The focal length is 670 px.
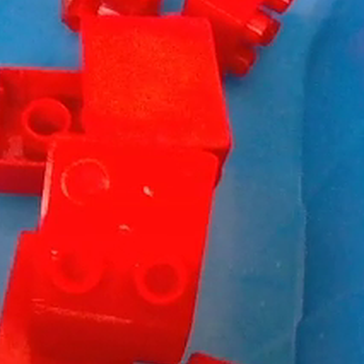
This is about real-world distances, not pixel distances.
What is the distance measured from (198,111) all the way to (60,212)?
0.144 feet

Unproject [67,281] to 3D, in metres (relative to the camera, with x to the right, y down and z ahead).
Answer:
(-0.021, 0.018, 0.121)

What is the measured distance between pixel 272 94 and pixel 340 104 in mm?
35

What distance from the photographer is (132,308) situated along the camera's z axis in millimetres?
122

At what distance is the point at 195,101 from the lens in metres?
0.153

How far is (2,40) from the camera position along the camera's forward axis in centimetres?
21.7

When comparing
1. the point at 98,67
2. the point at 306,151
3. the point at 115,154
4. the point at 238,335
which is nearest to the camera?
the point at 115,154

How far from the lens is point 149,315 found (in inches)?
4.83

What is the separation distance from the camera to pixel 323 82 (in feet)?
0.692

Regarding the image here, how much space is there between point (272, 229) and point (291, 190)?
0.015 m

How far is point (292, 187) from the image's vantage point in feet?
0.692

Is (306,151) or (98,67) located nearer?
(98,67)

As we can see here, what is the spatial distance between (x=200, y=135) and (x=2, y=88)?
6.9 cm

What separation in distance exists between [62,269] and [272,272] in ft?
0.294

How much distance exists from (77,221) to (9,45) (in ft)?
0.371

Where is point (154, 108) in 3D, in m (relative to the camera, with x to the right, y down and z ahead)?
(-0.006, -0.016, 0.150)

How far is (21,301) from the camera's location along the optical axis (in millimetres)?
149

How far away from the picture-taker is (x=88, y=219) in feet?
0.406

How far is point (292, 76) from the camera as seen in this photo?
23.0 cm

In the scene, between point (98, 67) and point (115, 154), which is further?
point (98, 67)

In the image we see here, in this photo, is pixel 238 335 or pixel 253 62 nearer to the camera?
pixel 238 335

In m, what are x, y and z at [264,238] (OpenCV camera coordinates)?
(0.023, 0.017, 0.202)

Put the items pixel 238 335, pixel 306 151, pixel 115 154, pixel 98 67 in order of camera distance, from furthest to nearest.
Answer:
pixel 306 151, pixel 238 335, pixel 98 67, pixel 115 154
